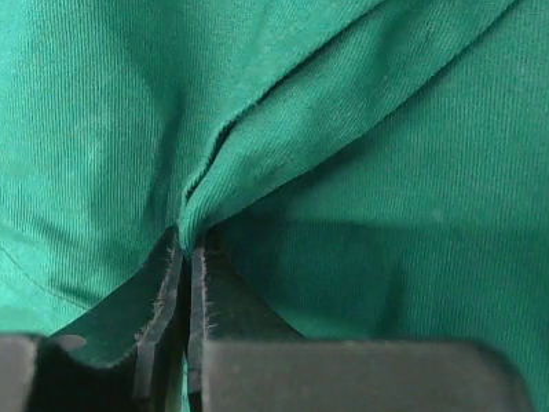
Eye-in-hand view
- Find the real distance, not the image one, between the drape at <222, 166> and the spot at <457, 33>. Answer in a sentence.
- Between the drape at <222, 166> and the spot at <457, 33>, the distance is 5.6 cm.
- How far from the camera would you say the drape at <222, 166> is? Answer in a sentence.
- The camera sees the drape at <222, 166> at a depth of 12.3 cm.
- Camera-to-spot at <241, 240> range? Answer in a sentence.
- The scene depth at the spot at <241, 240> is 14.0 cm.
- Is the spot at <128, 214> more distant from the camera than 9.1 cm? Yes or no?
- yes
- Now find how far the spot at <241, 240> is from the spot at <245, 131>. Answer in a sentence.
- The segment joining the spot at <245, 131> and the spot at <241, 240> has a length of 3.2 cm.
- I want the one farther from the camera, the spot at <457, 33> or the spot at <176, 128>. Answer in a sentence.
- Of the spot at <457, 33> and the spot at <176, 128>, the one with the larger depth is the spot at <176, 128>.
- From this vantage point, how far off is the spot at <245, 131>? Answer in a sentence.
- The camera sees the spot at <245, 131> at a depth of 12.0 cm.
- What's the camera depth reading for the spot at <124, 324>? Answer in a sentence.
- In this image, the depth of the spot at <124, 324> is roughly 8.1 cm.
